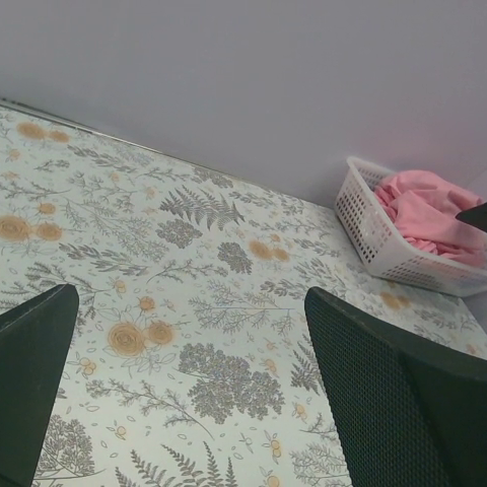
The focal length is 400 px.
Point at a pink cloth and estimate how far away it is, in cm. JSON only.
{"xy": [421, 203], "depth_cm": 69.5}
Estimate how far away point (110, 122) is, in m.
0.68
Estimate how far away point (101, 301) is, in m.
0.43
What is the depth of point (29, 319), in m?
0.11
